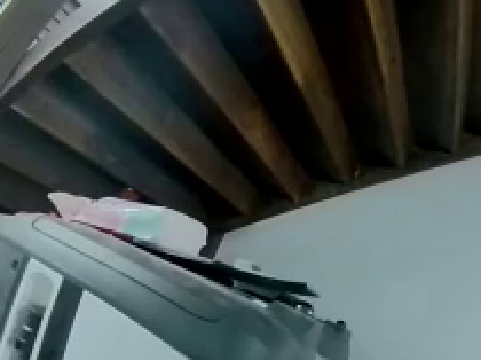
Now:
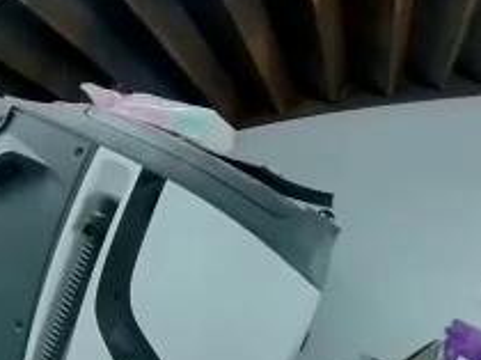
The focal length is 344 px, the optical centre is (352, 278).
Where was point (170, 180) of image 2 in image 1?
[88, 290]
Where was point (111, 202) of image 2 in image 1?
[36, 316]
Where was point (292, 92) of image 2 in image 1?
[304, 178]
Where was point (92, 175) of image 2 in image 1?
[23, 288]
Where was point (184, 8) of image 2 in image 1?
[180, 108]
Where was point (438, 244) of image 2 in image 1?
[475, 315]
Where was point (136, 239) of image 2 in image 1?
[58, 354]
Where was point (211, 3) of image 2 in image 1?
[201, 100]
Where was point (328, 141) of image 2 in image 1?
[349, 222]
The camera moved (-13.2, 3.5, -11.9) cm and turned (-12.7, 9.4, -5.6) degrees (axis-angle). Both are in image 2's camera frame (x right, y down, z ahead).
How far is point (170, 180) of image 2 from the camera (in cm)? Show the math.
In image 1: (88, 290)
Lens distortion: too large to triangulate
Depth by eye ≈ 41.0 cm
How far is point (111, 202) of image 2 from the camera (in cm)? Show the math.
In image 1: (36, 316)
Lens distortion: too large to triangulate
Depth by eye ≈ 39.2 cm
